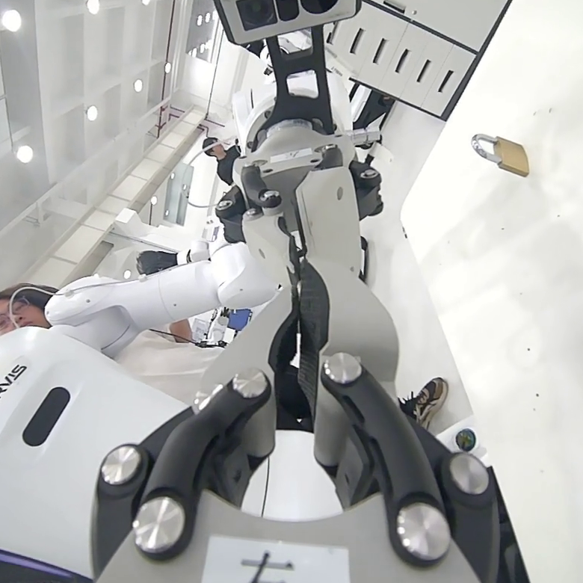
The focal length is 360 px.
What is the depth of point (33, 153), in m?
4.299
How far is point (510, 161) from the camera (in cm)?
37.0
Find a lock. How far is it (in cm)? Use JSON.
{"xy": [501, 155], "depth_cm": 37.2}
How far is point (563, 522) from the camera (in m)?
0.236
